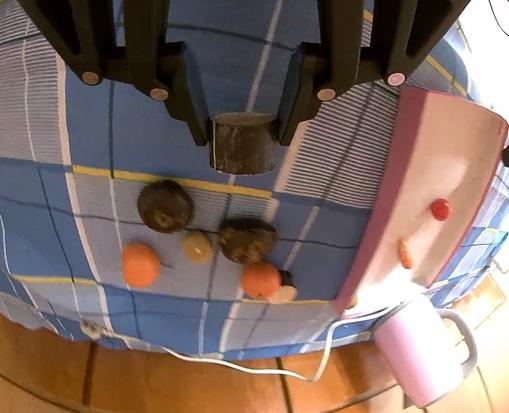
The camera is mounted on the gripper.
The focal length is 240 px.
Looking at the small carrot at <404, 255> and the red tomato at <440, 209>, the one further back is the small carrot.
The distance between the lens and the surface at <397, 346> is 33.4 cm.
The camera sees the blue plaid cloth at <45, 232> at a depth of 17.3 cm.
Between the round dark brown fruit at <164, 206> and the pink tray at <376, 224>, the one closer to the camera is the round dark brown fruit.
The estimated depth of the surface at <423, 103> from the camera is 11.9 cm.
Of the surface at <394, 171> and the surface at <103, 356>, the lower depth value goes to the surface at <394, 171>.
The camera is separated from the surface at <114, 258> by 20.6 cm.
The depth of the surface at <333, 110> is 14.7 cm.
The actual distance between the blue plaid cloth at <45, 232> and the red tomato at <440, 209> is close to 42.5 cm.
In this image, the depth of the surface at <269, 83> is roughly 13.2 cm.
